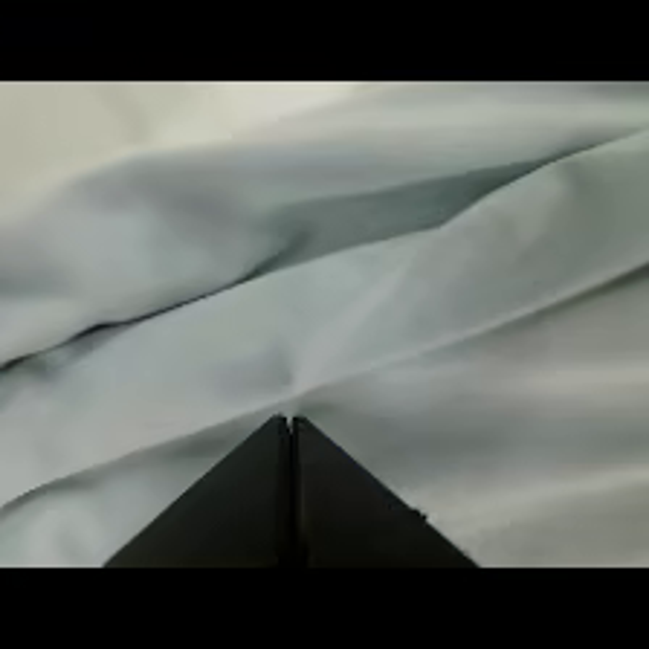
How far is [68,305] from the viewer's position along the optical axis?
0.695ft

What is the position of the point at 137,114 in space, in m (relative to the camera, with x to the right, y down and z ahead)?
(-0.052, -0.070, 0.221)

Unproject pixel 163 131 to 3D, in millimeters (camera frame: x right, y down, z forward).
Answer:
(-45, -66, 226)

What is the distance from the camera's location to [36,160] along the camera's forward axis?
0.204 m

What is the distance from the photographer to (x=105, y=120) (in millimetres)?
215

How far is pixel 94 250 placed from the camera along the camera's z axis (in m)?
0.211

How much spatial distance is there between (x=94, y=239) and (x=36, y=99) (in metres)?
0.043

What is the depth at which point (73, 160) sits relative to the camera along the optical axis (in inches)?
8.29

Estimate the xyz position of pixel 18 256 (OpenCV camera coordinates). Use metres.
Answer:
(-0.082, -0.023, 0.202)

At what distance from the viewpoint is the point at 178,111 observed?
228 mm

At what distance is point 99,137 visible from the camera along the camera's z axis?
0.703 feet

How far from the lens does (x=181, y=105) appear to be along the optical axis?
22.9 centimetres

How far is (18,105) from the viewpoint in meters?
0.200
